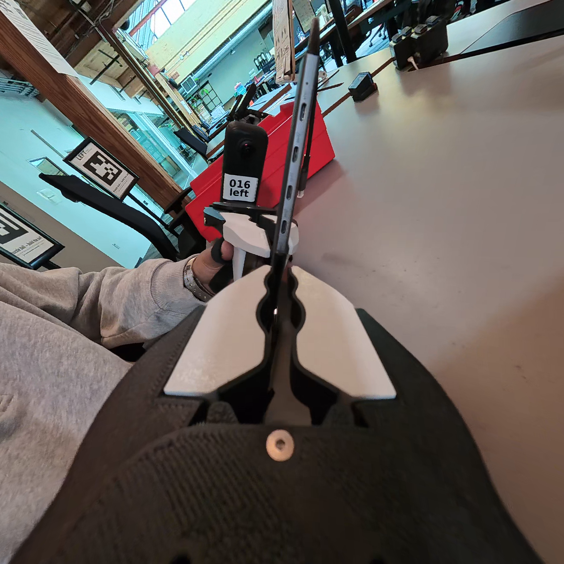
i need the depth for pixel (x=326, y=54)
Answer: 3.818 m
i need the depth for pixel (x=320, y=199)
Answer: 0.375 m
i need the depth for pixel (x=57, y=414)
Answer: 0.231 m
i need the depth for pixel (x=357, y=35)
Answer: 2.546 m
i need the depth for pixel (x=56, y=61)
Answer: 1.301 m
i need the depth for pixel (x=485, y=542)
Answer: 0.039 m
